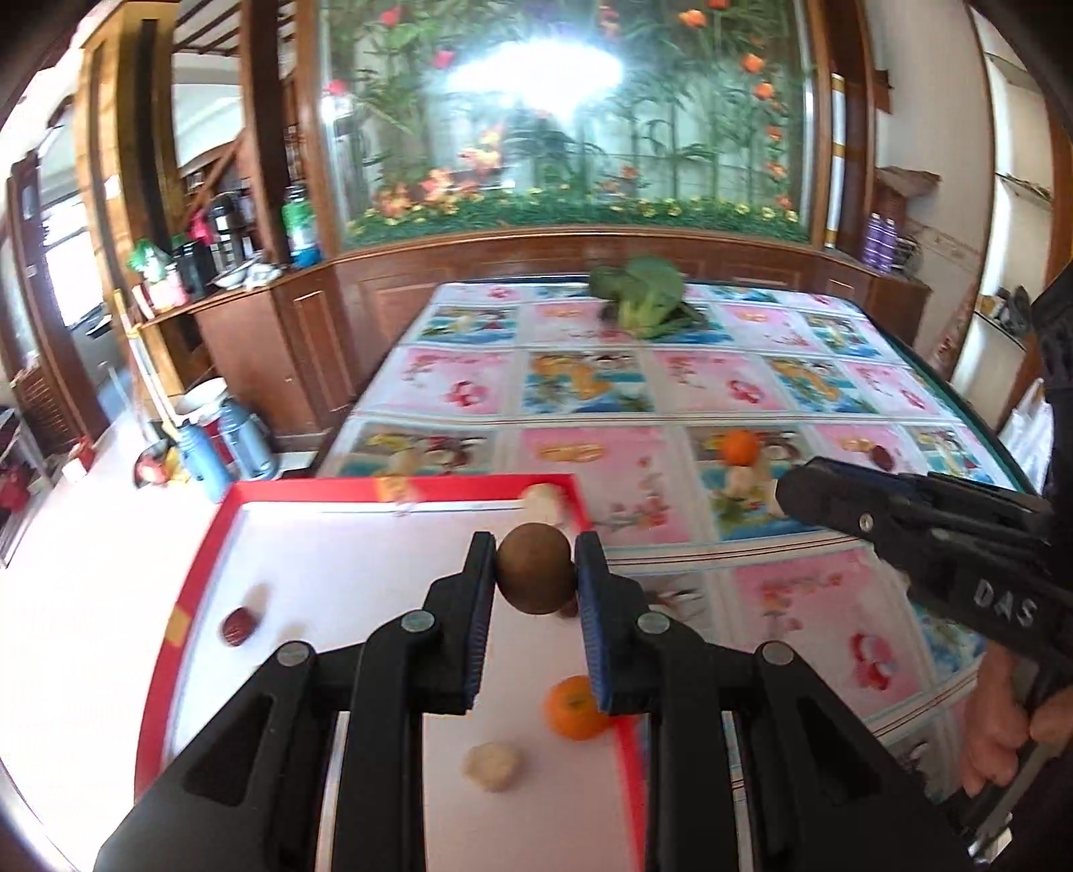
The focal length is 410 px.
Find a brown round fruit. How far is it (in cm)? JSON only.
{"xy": [534, 570], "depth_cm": 10.6}
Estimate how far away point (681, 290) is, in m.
0.459
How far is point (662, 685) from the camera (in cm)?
6.2
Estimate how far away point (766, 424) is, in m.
0.346
